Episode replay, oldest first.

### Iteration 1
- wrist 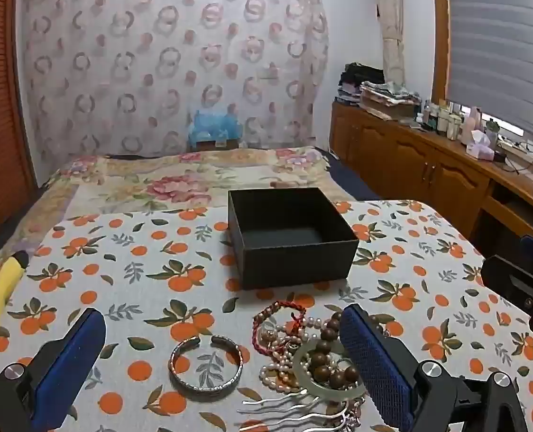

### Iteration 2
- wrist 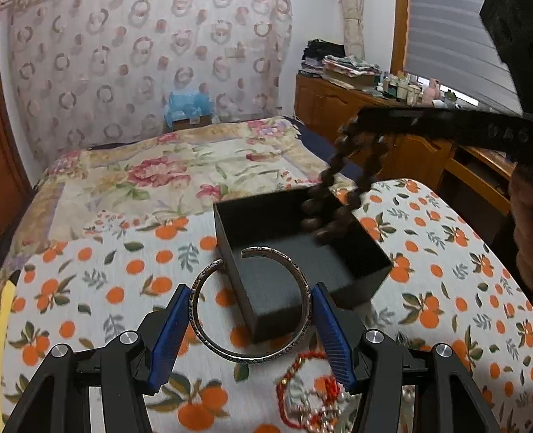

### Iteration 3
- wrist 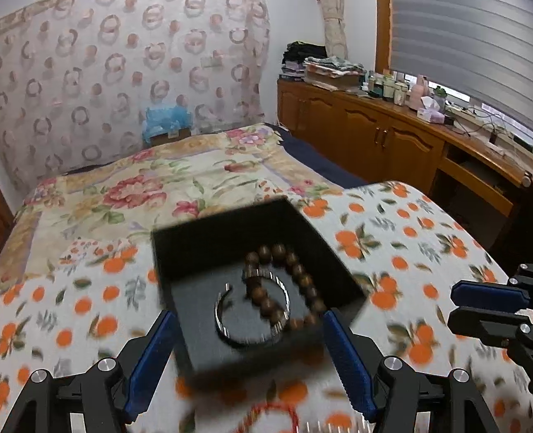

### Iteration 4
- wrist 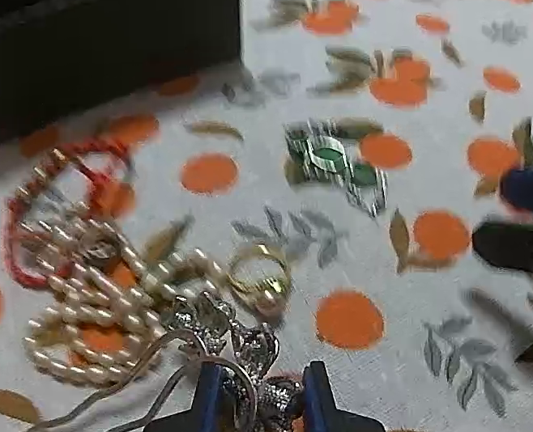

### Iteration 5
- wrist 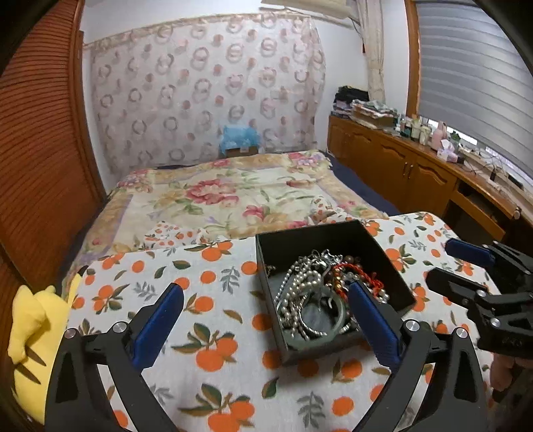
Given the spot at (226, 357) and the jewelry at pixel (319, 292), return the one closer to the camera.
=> spot at (226, 357)
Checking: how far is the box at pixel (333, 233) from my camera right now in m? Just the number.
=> 0.2
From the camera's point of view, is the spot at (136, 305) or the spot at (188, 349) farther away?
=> spot at (136, 305)
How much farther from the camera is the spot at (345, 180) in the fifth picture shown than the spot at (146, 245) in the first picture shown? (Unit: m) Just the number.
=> 0.7
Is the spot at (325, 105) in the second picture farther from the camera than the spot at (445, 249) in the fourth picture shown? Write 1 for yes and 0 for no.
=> 1
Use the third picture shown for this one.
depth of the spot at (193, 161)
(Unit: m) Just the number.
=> 1.1
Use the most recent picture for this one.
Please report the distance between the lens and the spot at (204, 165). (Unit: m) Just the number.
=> 1.2
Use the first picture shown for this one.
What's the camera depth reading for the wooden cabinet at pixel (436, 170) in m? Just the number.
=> 1.4
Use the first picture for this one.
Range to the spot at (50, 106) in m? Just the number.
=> 1.6
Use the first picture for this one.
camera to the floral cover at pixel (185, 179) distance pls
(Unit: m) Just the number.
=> 1.3
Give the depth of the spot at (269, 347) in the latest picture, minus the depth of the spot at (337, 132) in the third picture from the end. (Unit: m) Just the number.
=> -1.5
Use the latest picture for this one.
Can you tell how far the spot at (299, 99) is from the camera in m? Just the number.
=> 1.7
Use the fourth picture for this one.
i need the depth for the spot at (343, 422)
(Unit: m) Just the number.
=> 0.1
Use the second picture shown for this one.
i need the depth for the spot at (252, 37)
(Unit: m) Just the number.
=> 1.6
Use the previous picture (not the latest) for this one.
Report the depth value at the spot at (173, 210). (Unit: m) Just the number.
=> 0.2
